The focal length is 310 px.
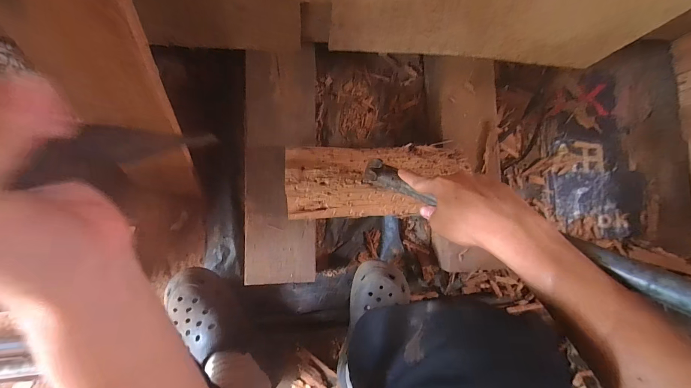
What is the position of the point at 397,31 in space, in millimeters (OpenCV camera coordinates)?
(83, -262, 499)

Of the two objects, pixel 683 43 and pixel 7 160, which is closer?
pixel 7 160

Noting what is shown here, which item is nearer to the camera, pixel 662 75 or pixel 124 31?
pixel 124 31

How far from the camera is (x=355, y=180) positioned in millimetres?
470

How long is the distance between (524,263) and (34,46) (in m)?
0.47

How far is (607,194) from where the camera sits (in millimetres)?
687

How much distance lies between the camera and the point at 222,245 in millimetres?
564

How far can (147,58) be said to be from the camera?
30.2cm

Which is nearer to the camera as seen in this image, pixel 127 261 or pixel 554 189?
pixel 127 261

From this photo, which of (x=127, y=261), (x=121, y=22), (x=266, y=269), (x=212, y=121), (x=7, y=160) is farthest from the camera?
(x=212, y=121)

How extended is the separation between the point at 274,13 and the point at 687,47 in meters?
0.84

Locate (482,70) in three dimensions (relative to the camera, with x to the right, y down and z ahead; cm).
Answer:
(25.9, -23.4, 58.3)

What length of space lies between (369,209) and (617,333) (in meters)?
0.33

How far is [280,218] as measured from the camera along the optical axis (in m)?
0.51

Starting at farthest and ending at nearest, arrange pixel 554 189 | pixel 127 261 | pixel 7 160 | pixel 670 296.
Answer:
pixel 554 189
pixel 670 296
pixel 127 261
pixel 7 160

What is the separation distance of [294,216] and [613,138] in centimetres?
72.5

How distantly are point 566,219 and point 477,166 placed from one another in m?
0.28

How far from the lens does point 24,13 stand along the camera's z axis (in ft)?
0.84

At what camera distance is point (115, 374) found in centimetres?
15.0

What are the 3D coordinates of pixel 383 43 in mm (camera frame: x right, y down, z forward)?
(64, -256, 525)

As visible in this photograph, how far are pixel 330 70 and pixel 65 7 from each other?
0.41 m

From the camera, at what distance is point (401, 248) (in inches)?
23.83

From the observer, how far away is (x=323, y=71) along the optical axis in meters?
0.60
